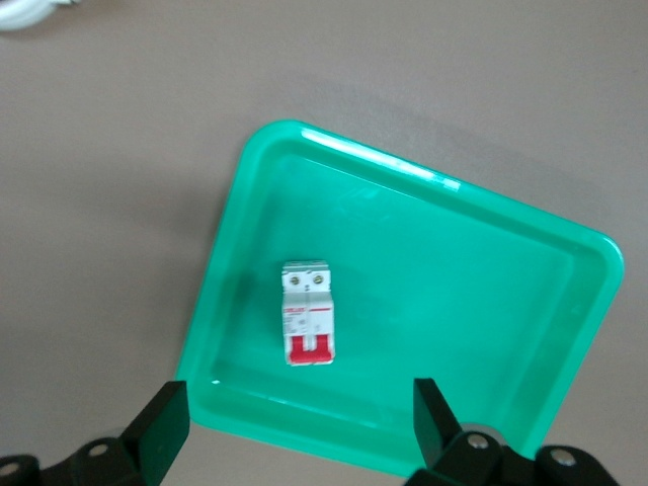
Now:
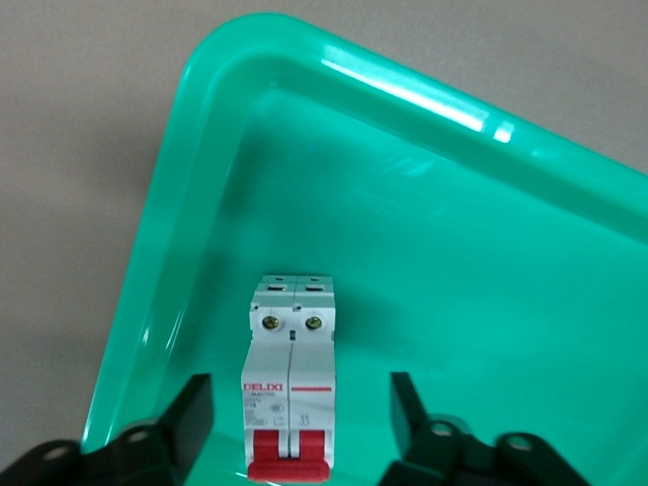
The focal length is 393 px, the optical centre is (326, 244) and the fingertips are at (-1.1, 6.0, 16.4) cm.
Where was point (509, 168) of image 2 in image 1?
[422, 191]
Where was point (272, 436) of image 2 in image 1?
[300, 339]
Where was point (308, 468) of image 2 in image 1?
[320, 355]
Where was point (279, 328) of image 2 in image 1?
[300, 284]
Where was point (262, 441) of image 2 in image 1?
[295, 342]
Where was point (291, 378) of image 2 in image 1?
[309, 304]
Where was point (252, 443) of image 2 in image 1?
[290, 344]
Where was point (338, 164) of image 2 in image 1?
[325, 193]
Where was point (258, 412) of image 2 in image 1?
[292, 325]
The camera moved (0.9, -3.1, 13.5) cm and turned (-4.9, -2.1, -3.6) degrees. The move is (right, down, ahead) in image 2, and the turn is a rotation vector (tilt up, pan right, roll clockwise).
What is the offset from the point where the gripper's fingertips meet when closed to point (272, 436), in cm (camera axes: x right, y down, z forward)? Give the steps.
Match in image 1: (300, 339)
Lens distortion: small
With the camera's turn undone = (300, 339) rotated by (4.9, 2.1, 3.6) degrees = (310, 303)
Disparity in y = 303 - 436 = -133 px
Pixels from centre = 303 - 244 = 59 px
Depth = (focal length * move down - pixels from centre * move ahead) / disparity = (393 * (-3.1) - 59 * 13.5) / (-133) = (-1218.3 - 796.5) / (-133) = -2014.8 / (-133) = 15.1 cm
Right of the camera = (x - centre x) * depth / focal length = (272 - 326) * 15.1 / 393 = -2.1 cm
Down from the camera = (y - centre y) * depth / focal length = (436 - 244) * 15.1 / 393 = 7.4 cm
From the fingertips = (right, down, depth) - fingertips = (-2.1, 7.4, 15.1) - (-1.1, 6.0, 16.4) = (-1.0, 1.4, -1.3) cm
Between the fingers? maybe
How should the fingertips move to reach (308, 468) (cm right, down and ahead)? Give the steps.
Match in image 1: (320, 355)
Lens distortion: small
With the camera's turn undone = (320, 355) rotated by (4.9, 2.1, 3.6) degrees = (329, 319)
Disparity in y = 319 - 468 = -149 px
Pixels from centre = 319 - 244 = 75 px
Depth = (focal length * move down - pixels from centre * move ahead) / disparity = (393 * (-3.1) - 75 * 13.5) / (-149) = (-1218.3 - 1012.5) / (-149) = -2230.8 / (-149) = 15.0 cm
Right of the camera = (x - centre x) * depth / focal length = (308 - 326) * 15.0 / 393 = -0.7 cm
Down from the camera = (y - centre y) * depth / focal length = (468 - 244) * 15.0 / 393 = 8.5 cm
From the fingertips = (right, down, depth) - fingertips = (-0.7, 8.5, 15.0) - (-1.1, 6.0, 16.4) = (0.4, 2.5, -1.4) cm
Between the fingers? no
